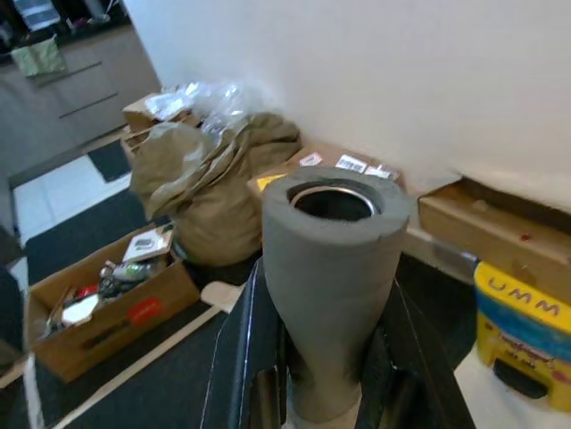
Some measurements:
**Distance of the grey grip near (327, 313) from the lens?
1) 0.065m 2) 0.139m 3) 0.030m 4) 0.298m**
1

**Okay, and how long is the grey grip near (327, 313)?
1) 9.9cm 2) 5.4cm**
2

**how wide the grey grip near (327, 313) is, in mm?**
23mm

